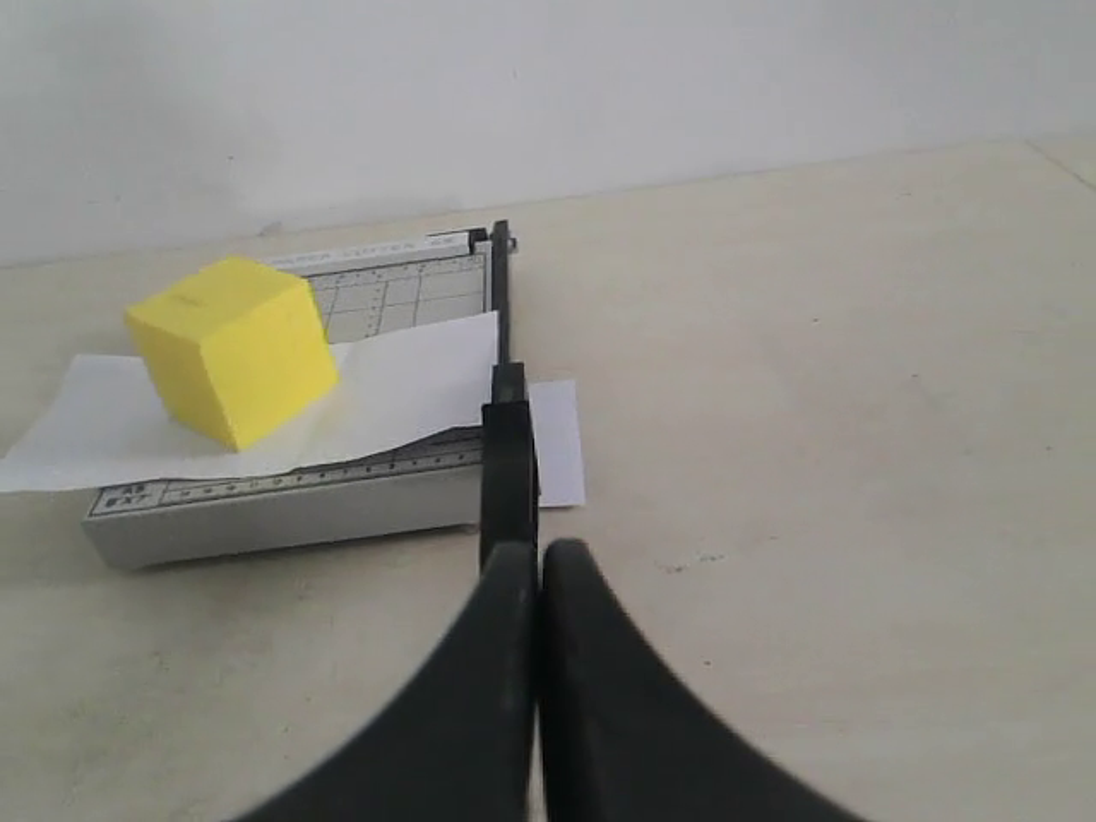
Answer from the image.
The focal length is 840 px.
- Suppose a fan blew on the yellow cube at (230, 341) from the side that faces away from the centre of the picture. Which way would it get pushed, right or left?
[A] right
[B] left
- A
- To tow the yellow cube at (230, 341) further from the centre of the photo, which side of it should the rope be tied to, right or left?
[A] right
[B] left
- B
